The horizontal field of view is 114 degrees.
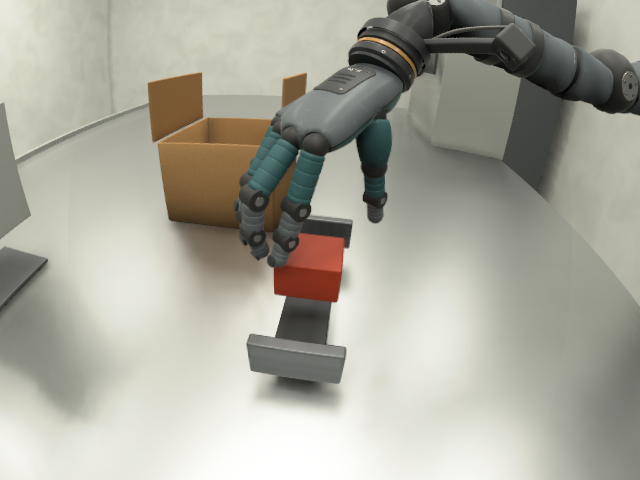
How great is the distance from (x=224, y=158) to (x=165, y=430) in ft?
1.092

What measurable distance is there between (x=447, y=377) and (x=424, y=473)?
102mm

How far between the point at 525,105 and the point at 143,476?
294.5 centimetres

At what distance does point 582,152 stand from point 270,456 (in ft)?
9.772

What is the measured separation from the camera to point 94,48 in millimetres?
3228

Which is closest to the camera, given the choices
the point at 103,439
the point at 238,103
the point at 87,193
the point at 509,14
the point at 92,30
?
the point at 103,439

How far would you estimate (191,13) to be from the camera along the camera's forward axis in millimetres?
3288

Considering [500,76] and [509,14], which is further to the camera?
[500,76]

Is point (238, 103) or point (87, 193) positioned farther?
point (238, 103)

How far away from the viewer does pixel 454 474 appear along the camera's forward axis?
18.8cm

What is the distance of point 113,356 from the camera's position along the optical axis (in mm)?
255

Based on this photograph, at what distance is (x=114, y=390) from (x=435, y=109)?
108.5 cm

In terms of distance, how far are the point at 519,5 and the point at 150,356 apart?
2932 millimetres

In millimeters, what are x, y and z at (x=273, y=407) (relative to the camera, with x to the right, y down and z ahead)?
(-38, 138, 239)

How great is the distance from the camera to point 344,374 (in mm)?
273

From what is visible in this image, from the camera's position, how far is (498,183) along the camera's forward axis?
0.760m

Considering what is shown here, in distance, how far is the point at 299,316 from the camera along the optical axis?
28.7cm

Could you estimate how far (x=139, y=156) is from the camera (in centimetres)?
74.8

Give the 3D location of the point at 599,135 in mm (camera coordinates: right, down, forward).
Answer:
(2182, -816, 1740)

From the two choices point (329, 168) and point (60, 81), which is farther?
point (60, 81)

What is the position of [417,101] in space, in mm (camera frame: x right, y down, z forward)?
(416, -591, 1240)

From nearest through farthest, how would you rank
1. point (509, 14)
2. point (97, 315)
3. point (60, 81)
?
point (509, 14)
point (97, 315)
point (60, 81)

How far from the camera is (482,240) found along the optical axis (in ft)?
1.624
